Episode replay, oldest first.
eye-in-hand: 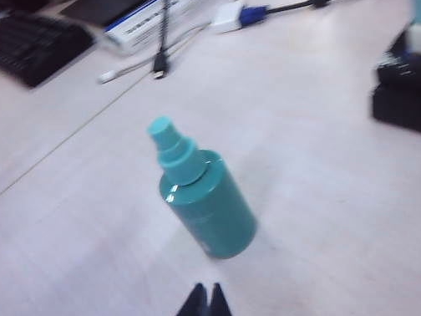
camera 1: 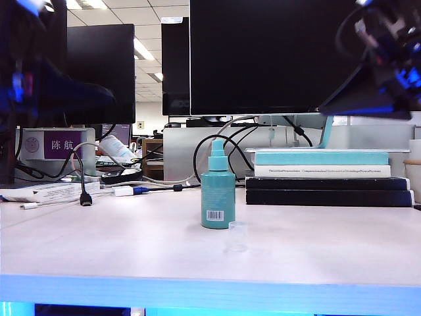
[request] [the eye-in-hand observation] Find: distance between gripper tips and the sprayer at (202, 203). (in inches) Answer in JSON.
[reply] {"answer_in": 5.7}
